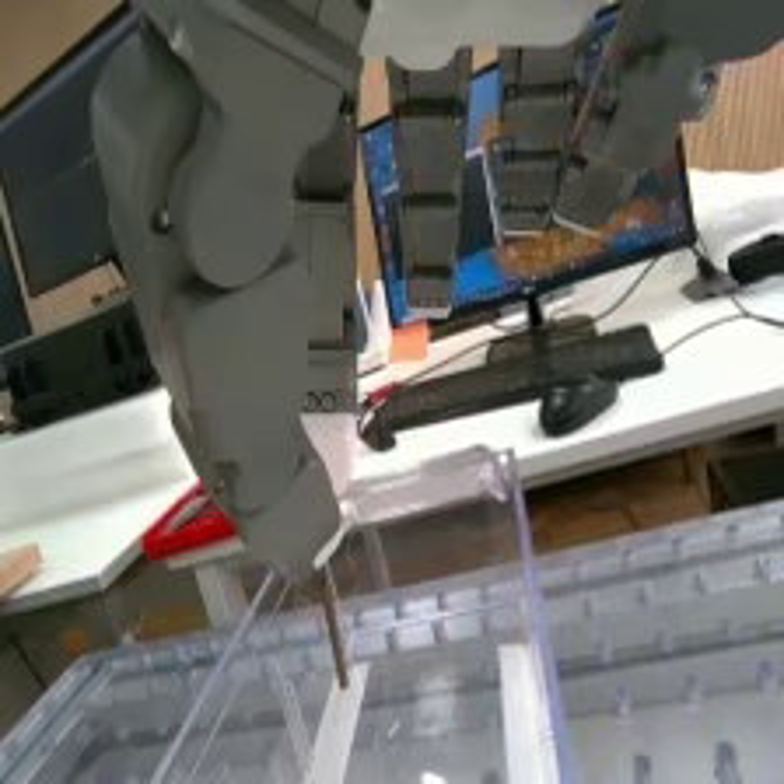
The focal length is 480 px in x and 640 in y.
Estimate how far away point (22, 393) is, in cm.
99.6
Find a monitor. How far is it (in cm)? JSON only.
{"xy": [50, 176], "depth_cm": 109.0}
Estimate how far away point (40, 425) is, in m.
1.005
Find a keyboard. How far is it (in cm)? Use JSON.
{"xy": [516, 372], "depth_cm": 76.3}
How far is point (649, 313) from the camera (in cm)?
85.8
